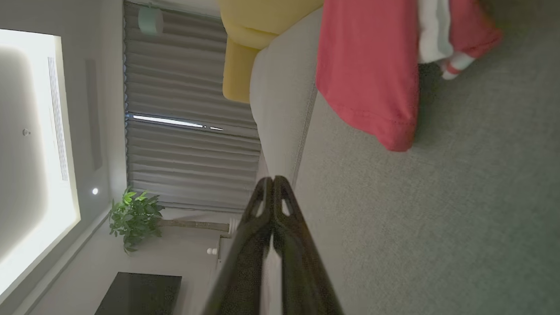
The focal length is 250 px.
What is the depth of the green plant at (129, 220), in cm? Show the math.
Physical size ~ 70.4 cm
Edge pixels: (110, 232), (157, 203)
Size in pixels = sqrt((157 - 110)**2 + (232 - 203)**2) = 55 px
Distance from the camera = focal length * physical size / size in pixels = 250 * 70.4 / 55 = 320.0 cm
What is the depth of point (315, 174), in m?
0.325
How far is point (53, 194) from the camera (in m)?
2.916
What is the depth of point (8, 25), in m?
1.860
